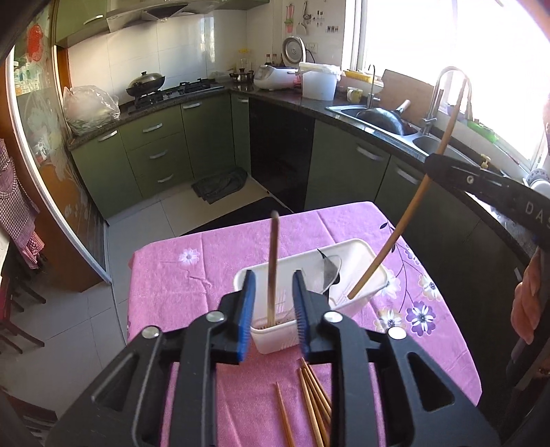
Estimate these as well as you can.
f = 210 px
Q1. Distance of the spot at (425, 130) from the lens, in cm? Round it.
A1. The depth is 77 centimetres.

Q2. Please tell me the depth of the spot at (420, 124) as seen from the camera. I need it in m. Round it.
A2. 0.79 metres from the camera.

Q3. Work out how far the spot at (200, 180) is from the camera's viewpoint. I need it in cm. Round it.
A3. Looks like 177 centimetres.

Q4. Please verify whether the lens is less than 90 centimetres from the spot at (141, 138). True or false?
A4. false

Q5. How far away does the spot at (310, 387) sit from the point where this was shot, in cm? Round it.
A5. It's roughly 23 centimetres from the lens.

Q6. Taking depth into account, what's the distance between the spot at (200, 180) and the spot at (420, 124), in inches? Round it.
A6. That's roughly 67 inches.

